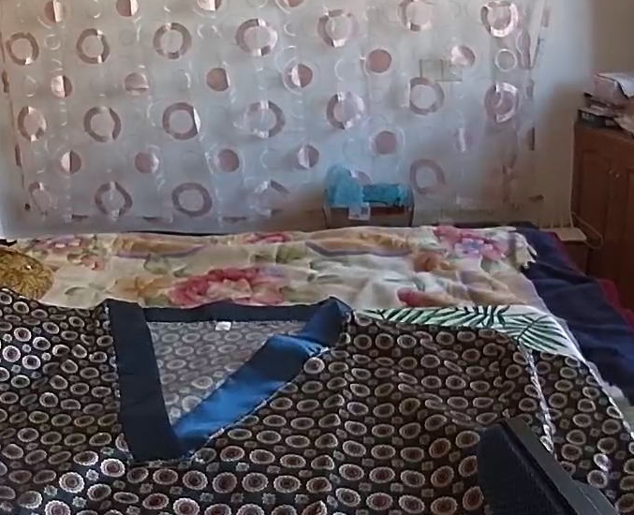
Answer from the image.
what is distance of the spot at pixel (263, 36) to the camera
205 centimetres.
Depth reading at the spot at pixel (597, 110)?
202 centimetres.
What distance separates the spot at pixel (524, 93) from the camera?
209 centimetres.
Depth reading at the spot at pixel (516, 165)?
219 centimetres.
Tell me the distance between the camera and the spot at pixel (158, 34).
203 centimetres.
In three-dimensional space, how far apart are the spot at pixel (258, 61) and the spot at pixel (516, 165)?
106 centimetres.
From this vantage point, how far off is the spot at pixel (258, 61)?
208 centimetres.
How far does the spot at pixel (334, 43) lie from the point of view of this shot?
205 centimetres.
